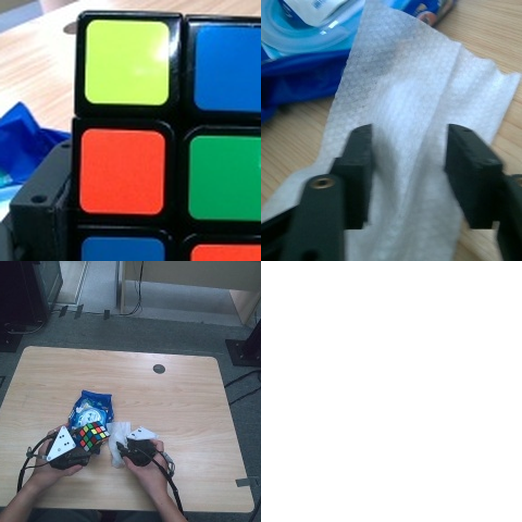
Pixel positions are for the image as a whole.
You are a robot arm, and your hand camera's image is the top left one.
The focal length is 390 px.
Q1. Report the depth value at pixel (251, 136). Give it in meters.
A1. 0.074 meters.

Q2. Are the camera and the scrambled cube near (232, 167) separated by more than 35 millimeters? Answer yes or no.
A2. Yes.

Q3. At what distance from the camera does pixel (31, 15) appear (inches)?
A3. 69.3 inches.

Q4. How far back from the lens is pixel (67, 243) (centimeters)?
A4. 7.9 centimeters.

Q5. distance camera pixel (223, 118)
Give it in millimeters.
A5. 76 millimeters.

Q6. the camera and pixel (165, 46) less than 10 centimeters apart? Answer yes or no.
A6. Yes.

